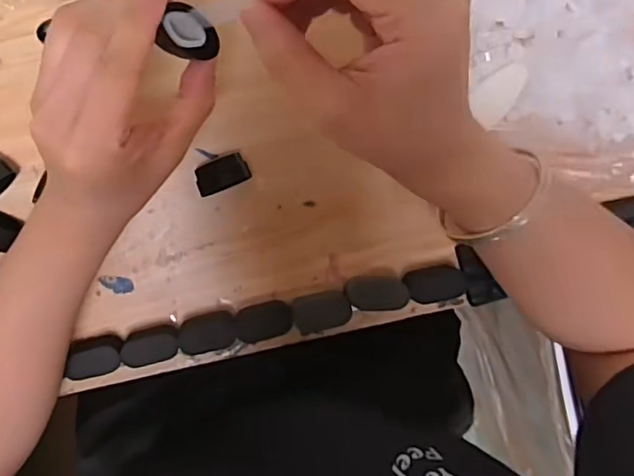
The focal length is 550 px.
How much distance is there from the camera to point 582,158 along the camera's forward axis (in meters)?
0.376

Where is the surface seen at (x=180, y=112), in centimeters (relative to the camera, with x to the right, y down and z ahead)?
(-6.5, -6.0, 24.8)

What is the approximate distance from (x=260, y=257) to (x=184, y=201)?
6.3 centimetres

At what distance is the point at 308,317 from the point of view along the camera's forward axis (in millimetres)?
382

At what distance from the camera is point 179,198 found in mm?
350

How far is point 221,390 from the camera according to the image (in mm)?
465

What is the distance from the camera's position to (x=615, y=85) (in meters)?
0.372

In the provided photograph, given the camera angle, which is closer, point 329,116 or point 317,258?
point 329,116

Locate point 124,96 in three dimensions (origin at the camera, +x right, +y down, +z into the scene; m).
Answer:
(-0.080, -0.058, 0.214)

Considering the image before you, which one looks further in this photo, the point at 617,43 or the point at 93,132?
the point at 617,43

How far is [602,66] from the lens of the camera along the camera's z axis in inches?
14.51

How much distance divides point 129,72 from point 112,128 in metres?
0.024

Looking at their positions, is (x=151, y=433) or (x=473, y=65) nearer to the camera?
(x=473, y=65)

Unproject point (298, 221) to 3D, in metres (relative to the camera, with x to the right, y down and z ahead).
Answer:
(-0.015, -0.012, 0.368)

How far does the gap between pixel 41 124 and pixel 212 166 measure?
13.8cm

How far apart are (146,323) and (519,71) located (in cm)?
28.4

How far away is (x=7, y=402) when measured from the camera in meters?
0.293

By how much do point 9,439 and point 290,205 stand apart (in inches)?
8.49

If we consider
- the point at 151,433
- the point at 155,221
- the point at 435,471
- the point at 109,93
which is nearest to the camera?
the point at 109,93

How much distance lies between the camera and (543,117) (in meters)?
0.375

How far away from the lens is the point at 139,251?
35.3 centimetres

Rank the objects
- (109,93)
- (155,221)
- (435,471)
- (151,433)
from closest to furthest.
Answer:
(109,93), (435,471), (155,221), (151,433)

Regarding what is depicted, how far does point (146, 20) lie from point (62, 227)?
107 mm
